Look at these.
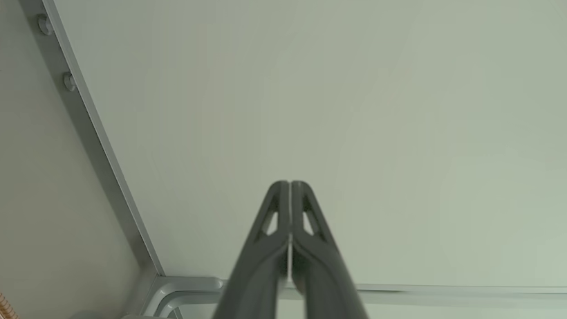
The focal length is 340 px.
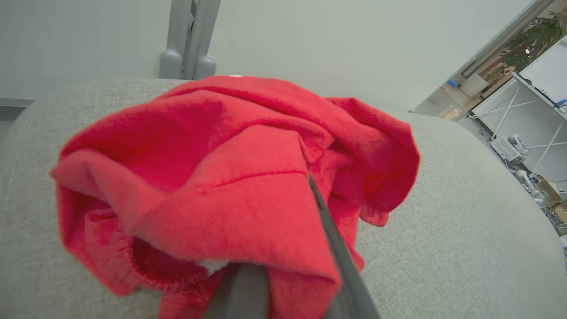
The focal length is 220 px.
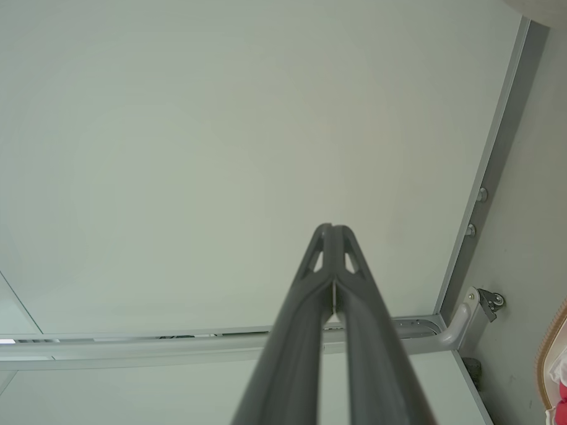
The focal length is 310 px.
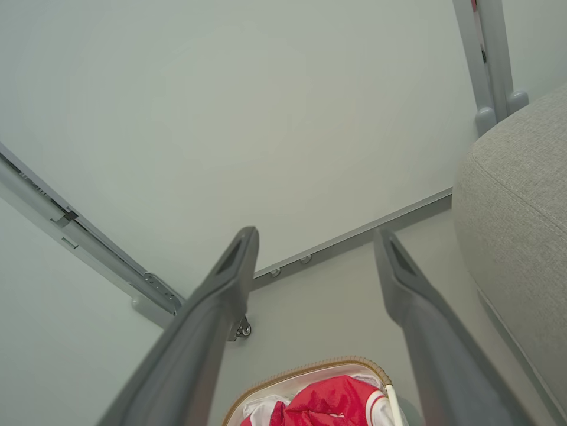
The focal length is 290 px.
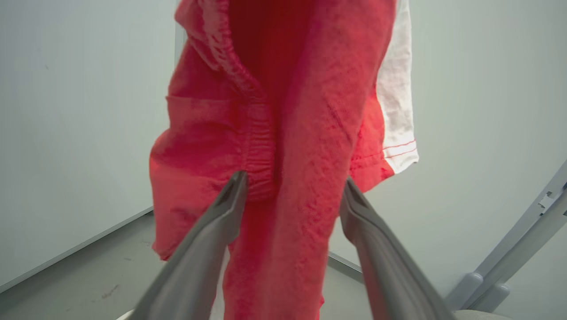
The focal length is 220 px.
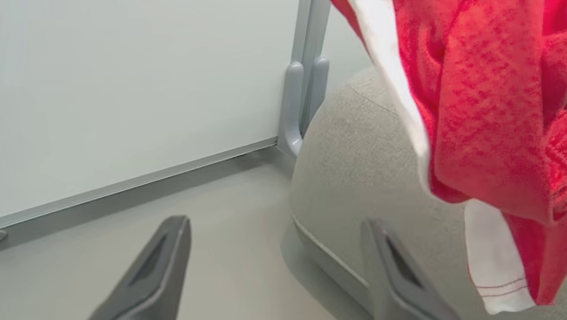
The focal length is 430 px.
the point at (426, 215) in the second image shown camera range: 9.6 inches
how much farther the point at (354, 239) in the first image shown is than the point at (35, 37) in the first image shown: 6.2 inches
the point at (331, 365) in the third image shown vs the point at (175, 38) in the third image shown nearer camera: the point at (175, 38) in the third image shown
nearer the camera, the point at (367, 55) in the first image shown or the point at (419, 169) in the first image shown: the point at (367, 55) in the first image shown
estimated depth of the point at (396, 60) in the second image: 27.3 inches
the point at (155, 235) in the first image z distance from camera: 31.8 inches
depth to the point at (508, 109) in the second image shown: 104.5 inches
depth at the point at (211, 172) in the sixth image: 35.4 inches
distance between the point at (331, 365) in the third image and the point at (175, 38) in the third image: 30.8 inches
